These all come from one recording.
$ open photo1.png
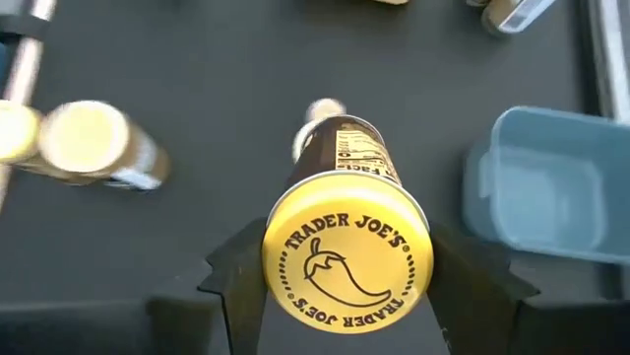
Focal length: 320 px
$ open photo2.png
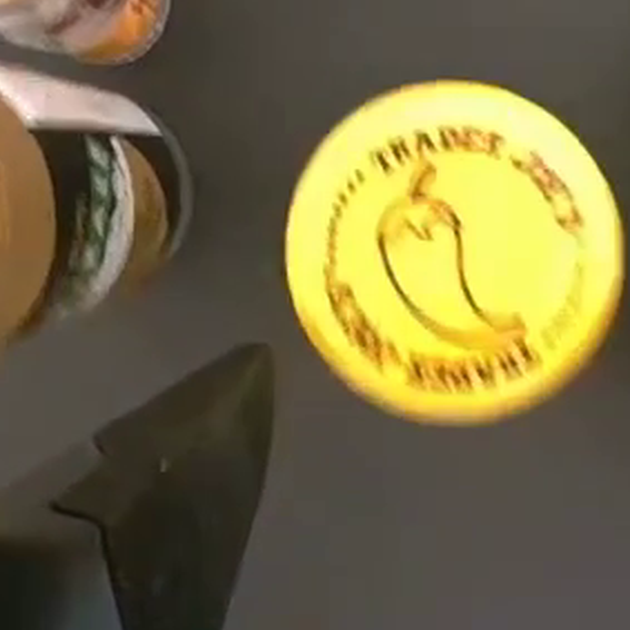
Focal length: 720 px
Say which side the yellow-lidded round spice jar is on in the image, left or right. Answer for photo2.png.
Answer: right
